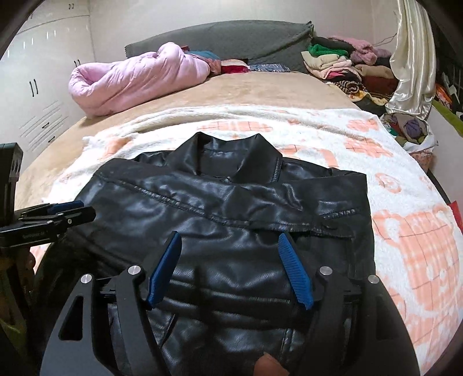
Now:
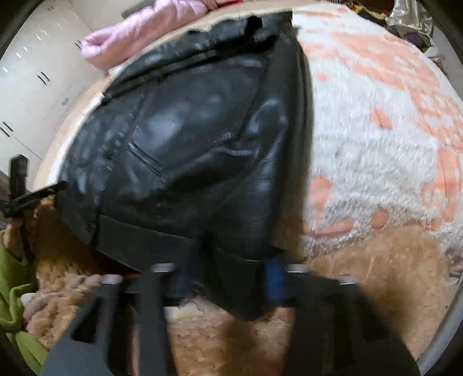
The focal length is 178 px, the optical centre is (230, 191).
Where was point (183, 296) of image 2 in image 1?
on the gripper
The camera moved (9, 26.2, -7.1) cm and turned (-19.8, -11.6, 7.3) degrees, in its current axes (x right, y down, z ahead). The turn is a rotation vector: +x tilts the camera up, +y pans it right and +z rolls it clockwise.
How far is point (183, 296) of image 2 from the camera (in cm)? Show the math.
Same point in image 1: it moves with the camera, so can't triangulate
Depth ≈ 6.5 cm
